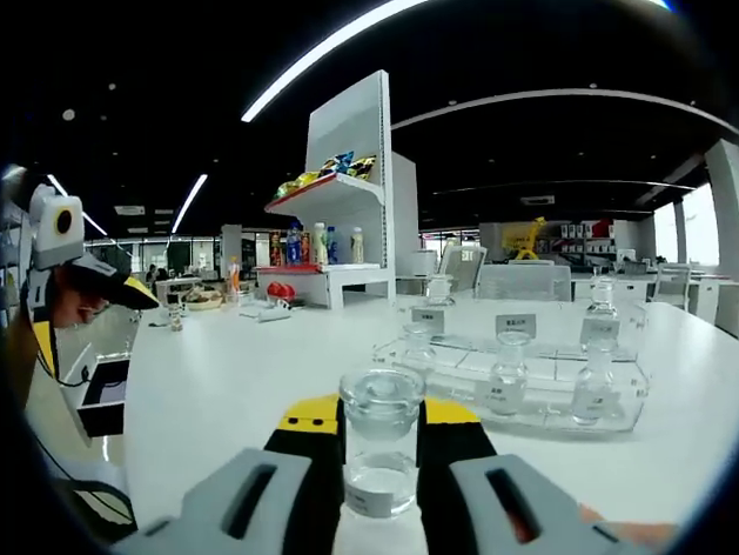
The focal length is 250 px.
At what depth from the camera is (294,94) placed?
216.4 cm

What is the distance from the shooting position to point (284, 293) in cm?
92.4

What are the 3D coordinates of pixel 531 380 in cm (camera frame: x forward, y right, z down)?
(20.3, 16.9, 10.9)

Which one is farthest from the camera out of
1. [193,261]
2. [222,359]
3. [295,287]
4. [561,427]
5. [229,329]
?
[193,261]

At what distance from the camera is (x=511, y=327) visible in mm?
248

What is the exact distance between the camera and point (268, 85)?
64.04 inches

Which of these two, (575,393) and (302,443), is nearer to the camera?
(302,443)

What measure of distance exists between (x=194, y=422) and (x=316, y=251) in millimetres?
855

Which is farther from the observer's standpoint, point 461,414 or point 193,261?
point 193,261

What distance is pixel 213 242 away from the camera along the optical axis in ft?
23.372

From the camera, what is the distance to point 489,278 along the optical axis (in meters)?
1.070

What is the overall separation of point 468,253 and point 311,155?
1253mm

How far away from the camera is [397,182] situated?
334.7cm

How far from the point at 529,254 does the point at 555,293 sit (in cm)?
164.7

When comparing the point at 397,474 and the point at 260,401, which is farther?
the point at 260,401

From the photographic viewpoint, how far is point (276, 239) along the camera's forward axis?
4.444 feet

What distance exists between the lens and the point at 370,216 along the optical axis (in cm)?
119.1

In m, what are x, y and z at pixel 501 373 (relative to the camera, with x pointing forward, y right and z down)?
(0.222, 0.138, 0.102)

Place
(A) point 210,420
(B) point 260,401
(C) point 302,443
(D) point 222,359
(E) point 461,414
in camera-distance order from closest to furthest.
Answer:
(C) point 302,443, (E) point 461,414, (A) point 210,420, (B) point 260,401, (D) point 222,359

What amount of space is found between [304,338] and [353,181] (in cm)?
70.4

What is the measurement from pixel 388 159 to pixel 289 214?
705mm

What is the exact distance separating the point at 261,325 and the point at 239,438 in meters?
0.548

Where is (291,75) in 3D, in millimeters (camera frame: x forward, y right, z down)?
(1542, -703, -1742)
